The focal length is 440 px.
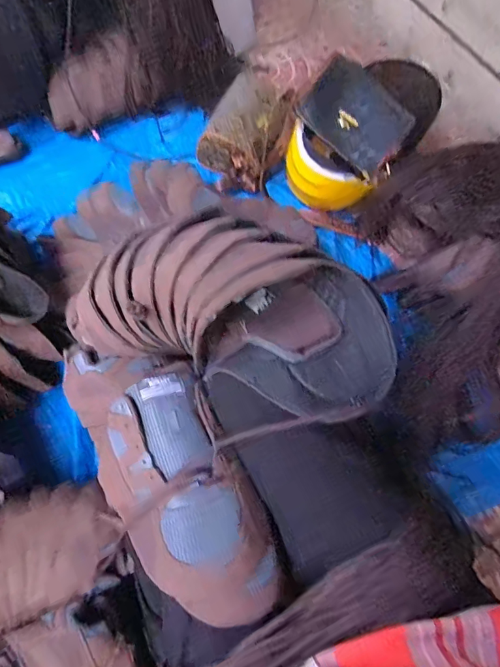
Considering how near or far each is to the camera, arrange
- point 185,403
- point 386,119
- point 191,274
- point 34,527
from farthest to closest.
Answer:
point 386,119 → point 34,527 → point 191,274 → point 185,403

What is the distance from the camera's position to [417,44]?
3.877 feet

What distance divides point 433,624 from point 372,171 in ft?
2.595

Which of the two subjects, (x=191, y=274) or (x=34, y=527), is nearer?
(x=191, y=274)

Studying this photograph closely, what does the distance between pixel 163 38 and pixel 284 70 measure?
387 mm

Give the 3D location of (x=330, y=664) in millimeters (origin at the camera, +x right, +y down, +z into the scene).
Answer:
(58, 240, 317)

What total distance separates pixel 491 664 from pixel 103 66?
1.155 metres

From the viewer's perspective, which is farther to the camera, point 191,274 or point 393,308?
point 393,308

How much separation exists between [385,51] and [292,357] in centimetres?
123.5

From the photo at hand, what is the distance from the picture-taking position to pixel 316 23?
1.169 metres

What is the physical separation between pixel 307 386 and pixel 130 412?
6.59 inches

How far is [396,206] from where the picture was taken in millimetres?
917

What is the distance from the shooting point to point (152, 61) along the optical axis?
3.223 feet

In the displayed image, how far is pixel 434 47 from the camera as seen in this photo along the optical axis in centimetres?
114.9

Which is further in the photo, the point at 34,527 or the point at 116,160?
the point at 116,160

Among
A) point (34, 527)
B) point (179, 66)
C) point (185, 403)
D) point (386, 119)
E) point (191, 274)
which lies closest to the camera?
point (185, 403)

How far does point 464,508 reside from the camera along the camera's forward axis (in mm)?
803

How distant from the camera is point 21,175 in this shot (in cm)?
101.7

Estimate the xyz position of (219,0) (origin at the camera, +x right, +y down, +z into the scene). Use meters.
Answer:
(-0.077, -0.838, 1.104)

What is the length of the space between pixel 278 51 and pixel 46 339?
1000 millimetres

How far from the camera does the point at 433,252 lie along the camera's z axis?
0.915m

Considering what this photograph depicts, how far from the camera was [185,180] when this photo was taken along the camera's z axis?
2.732 ft

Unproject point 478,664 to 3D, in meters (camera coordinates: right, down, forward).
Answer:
(0.164, 0.237, 0.315)
